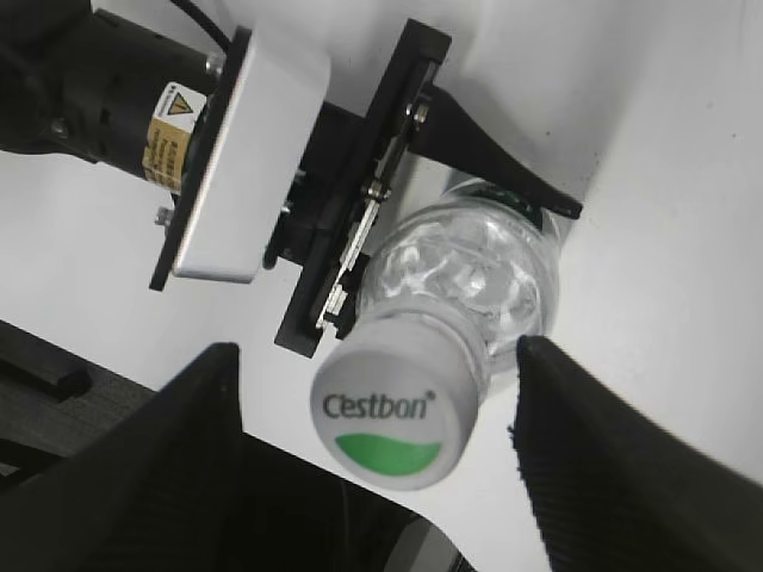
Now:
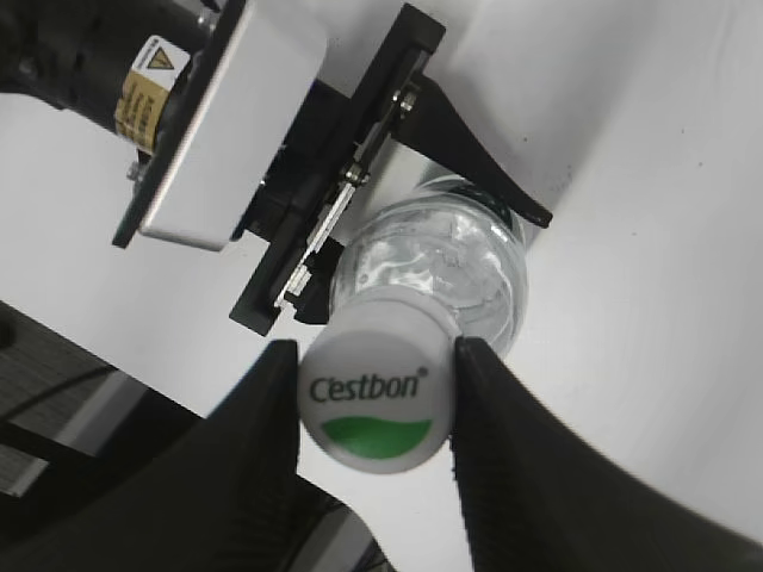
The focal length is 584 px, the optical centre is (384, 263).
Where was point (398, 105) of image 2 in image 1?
[412, 118]
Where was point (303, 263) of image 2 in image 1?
[338, 283]
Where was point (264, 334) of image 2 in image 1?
[310, 356]
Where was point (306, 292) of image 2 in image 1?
[345, 311]
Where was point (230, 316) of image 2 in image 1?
[275, 341]
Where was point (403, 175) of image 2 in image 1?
[428, 184]
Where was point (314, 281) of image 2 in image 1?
[350, 299]
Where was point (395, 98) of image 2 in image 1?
[407, 111]
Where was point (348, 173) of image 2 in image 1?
[369, 190]
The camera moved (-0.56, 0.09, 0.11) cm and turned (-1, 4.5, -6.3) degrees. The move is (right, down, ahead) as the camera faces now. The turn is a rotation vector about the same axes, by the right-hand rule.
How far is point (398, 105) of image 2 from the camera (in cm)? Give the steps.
Same point in image 1: (412, 118)
Lens distortion: small
Without the rotation = (412, 118) rotated by (1, -4.5, 6.3) degrees = (383, 109)
Parallax in x = 383 - 398 = -15 px
Pixels from centre = 383 - 384 = -1 px
Depth = (focal length * move right - pixels from centre * move ahead) / parallax = (584 * (-0.56) - (-1) * 0.11) / (-15) = (-327.04 - (-0.11)) / (-15) = -326.93 / (-15) = 21.8 cm
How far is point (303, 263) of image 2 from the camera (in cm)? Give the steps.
Same point in image 1: (338, 283)
Lens distortion: small
Without the rotation = (338, 283) rotated by (1, -4.5, 6.3) degrees = (290, 265)
Parallax in x = 290 - 303 = -13 px
Pixels from centre = 290 - 384 = -94 px
Depth = (focal length * move right - pixels from centre * move ahead) / parallax = (584 * (-0.56) - (-94) * 0.11) / (-13) = (-327.04 - (-10.34)) / (-13) = -316.7 / (-13) = 24.4 cm
